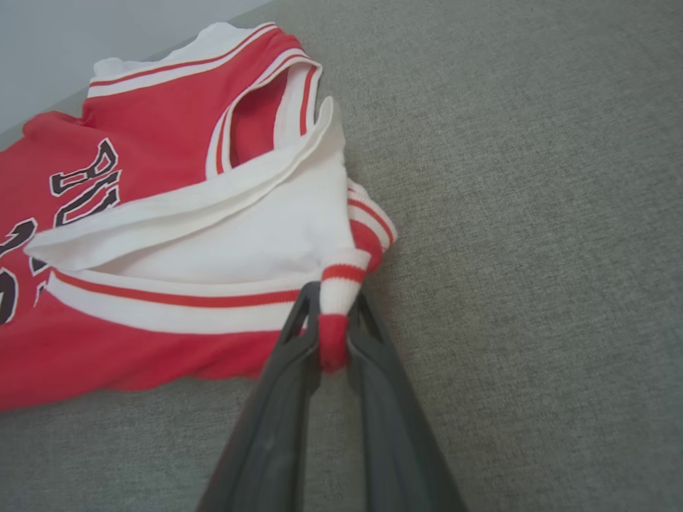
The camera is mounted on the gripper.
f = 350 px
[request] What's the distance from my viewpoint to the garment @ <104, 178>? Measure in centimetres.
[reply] 20.0
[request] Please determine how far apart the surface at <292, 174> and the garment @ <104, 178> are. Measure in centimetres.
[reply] 13.4
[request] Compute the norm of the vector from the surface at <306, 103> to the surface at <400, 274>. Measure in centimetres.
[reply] 10.9
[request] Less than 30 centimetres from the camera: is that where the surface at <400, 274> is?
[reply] Yes.
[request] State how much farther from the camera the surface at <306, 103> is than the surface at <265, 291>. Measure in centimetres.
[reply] 6.0
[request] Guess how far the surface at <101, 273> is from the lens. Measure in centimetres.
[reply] 14.2
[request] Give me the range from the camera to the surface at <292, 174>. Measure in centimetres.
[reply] 13.6
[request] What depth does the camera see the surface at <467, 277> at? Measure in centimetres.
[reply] 12.3
